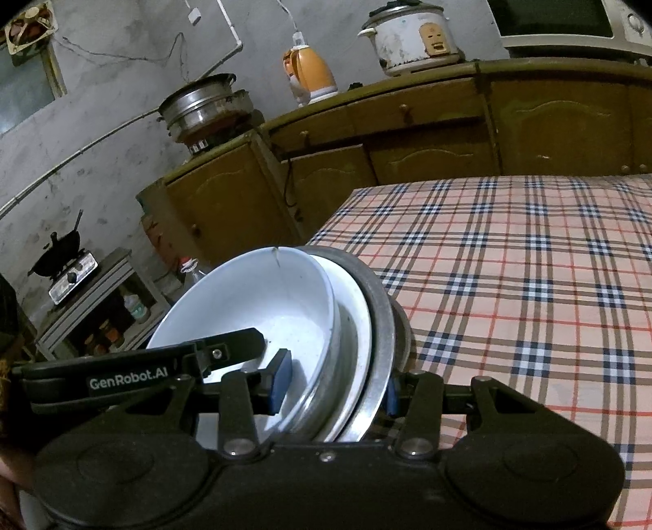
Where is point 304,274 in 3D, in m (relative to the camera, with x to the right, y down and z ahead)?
(-0.012, -0.004, 0.152)

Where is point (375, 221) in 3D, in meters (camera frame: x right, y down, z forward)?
(0.093, -0.122, 0.579)

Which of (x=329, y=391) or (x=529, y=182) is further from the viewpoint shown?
(x=529, y=182)

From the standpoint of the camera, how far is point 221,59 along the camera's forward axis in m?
1.337

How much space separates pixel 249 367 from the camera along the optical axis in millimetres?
170

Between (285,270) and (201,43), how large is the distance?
79.62 inches

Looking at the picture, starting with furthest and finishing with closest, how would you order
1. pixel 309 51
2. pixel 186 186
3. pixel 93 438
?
pixel 186 186 → pixel 309 51 → pixel 93 438

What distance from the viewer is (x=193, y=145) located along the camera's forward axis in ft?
3.356

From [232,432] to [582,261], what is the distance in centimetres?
43.2

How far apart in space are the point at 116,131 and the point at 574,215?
2.316 m

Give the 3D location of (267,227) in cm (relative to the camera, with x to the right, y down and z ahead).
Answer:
(-24.0, -22.7, 119.1)

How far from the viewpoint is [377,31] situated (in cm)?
67.7

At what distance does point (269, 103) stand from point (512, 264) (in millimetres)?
1560

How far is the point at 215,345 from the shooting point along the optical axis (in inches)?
5.86

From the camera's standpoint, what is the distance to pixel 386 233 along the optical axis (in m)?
0.527

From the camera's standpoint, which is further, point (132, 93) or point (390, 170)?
point (132, 93)

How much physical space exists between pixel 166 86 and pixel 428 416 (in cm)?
250.2

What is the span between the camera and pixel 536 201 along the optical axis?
1.406 ft

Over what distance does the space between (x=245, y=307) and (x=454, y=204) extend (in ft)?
1.564

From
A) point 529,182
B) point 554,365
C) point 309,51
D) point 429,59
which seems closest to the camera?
point 554,365

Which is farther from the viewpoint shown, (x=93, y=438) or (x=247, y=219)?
(x=247, y=219)

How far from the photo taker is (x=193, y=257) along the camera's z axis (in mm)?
1317

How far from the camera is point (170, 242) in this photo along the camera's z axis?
1.504 meters
